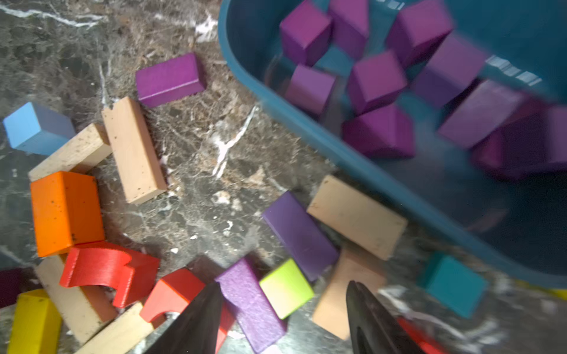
Estimate the distance between the camera and the point at <116, 106>. A rough figure will do. Tell me briefly.
Answer:
Roughly 18 centimeters.
Depth reading at the lime cube at <285, 288>? A rough figure will do. Tell me briefly.
Answer:
Somewhere near 15 centimeters.
Let me check the distance from the lime cube at <285, 288> to the point at <116, 106>. A rough figure will do. Answer in a sentence.
Answer:
It comes to 21 centimeters.
Tell me the distance between the camera and the point at <437, 182>. A rough figure will do. Tell me briefly.
Answer:
Roughly 16 centimeters from the viewpoint.
what is distance of the point at <317, 336> to the camera
A rough figure will do. Tell me briefly.
Answer:
Estimated at 15 centimeters.
Please estimate how far the point at <215, 239> lies from the point at <317, 336>. A rough figure will do. Tell me briefly.
Answer:
~11 centimeters
Between the point at <362, 51> and the point at <147, 198>, what's the distance? A rough figure will do. Tell me briefly.
Answer:
About 22 centimeters apart.
